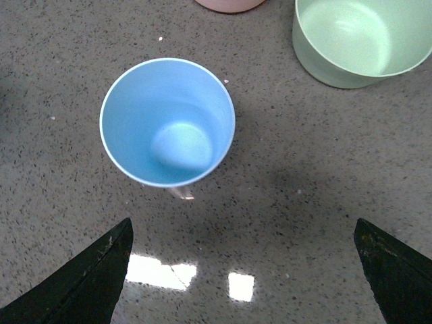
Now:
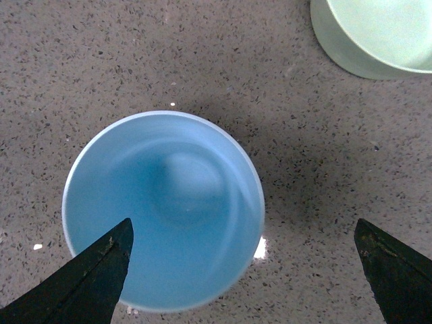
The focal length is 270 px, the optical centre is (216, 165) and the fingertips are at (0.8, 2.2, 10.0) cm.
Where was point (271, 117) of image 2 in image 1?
[256, 104]
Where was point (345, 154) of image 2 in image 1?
[310, 140]
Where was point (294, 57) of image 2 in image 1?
[278, 65]
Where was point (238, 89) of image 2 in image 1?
[233, 82]
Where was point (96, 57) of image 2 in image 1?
[131, 46]
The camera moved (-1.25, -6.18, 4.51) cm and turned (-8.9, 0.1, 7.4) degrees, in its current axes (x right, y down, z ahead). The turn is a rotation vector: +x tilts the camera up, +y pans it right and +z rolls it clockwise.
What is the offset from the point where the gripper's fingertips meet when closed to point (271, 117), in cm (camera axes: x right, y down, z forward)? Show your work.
Match in image 1: (256, 104)
Lens distortion: small
Corrected for the turn = (256, 104) rotated by (8.9, -0.1, -7.4) degrees = (246, 53)
Parallax in y = 53 - 117 = -64 px
Pixels from centre = 53 - 165 = -112 px
Depth = (focal length · move down - pixels from centre · move ahead) / parallax = (270 · (-6.18) - (-112) · 4.51) / (-64) = (-1668.6 - (-505.12)) / (-64) = -1163.48 / (-64) = 18.2 cm
Right of the camera = (x - centre x) · depth / focal length = (271 - 216) · 18.2 / 270 = 3.7 cm
Down from the camera = (y - centre y) · depth / focal length = (117 - 165) · 18.2 / 270 = -3.2 cm
Offset = (right, down, depth) - fingertips = (3.7, -3.2, 18.2) - (0.8, 2.2, 10.0) = (2.9, -5.4, 8.2) cm
Is that point where the fingertips would close? no
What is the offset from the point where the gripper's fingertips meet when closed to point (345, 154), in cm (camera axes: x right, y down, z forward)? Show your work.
Match in image 1: (310, 140)
Lens distortion: small
Corrected for the turn = (310, 140) rotated by (8.9, -0.1, -7.4) degrees = (305, 84)
Parallax in y = 84 - 154 = -70 px
Pixels from centre = 84 - 165 = -81 px
Depth = (focal length · move down - pixels from centre · move ahead) / parallax = (270 · (-6.18) - (-81) · 4.51) / (-70) = (-1668.6 - (-365.31)) / (-70) = -1303.29 / (-70) = 18.6 cm
Right of the camera = (x - centre x) · depth / focal length = (345 - 216) · 18.6 / 270 = 8.9 cm
Down from the camera = (y - centre y) · depth / focal length = (154 - 165) · 18.6 / 270 = -0.8 cm
Offset = (right, down, depth) - fingertips = (8.9, -0.8, 18.6) - (0.8, 2.2, 10.0) = (8.1, -3.0, 8.6) cm
Is that point where the fingertips would close? no
